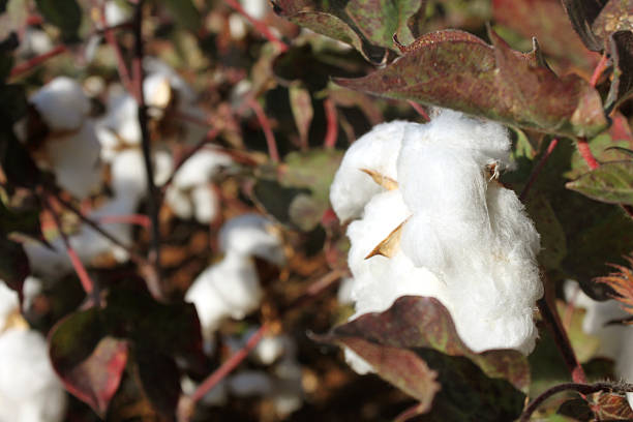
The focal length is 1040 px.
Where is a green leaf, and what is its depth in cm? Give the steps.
Pixel: (487, 84)
Endpoints: (336, 80), (601, 107)
Size in pixels = sqrt((601 - 336)^2 + (107 - 80)^2) = 266 px
Actual size: about 8.3 cm
Distance from the camera = focal length * actual size / size in pixels = 1040 * 8.3 / 266 = 32.5 cm
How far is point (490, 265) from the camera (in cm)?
33.7
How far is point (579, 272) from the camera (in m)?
0.392
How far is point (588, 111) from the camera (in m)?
0.320
